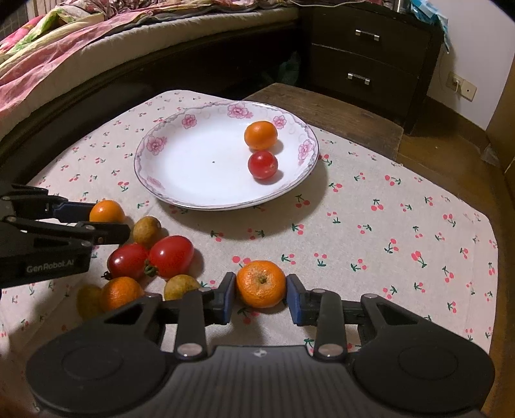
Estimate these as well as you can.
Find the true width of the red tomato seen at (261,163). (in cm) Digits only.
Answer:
2.7
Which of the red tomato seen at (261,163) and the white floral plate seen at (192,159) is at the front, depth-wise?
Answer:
red tomato
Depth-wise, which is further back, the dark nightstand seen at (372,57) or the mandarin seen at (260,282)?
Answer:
dark nightstand
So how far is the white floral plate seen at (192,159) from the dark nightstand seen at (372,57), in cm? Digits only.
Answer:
86.0
